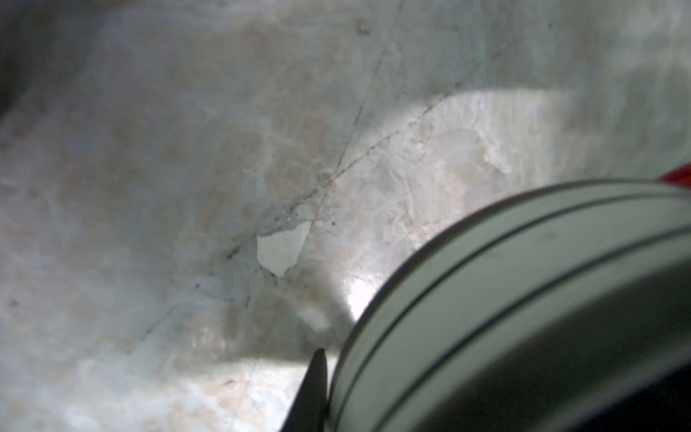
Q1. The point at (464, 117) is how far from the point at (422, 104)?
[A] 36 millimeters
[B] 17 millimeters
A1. B

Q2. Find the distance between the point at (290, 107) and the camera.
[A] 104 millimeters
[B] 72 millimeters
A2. B

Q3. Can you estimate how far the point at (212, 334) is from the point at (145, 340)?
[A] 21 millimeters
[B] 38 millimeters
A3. A

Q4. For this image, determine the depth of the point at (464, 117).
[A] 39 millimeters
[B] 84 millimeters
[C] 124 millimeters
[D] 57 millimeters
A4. B

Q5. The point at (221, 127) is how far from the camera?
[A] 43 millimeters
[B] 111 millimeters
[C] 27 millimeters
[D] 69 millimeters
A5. D

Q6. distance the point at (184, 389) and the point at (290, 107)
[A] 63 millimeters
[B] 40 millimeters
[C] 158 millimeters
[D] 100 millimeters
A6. D

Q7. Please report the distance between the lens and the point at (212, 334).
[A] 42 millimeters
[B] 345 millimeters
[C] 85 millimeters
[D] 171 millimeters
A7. C

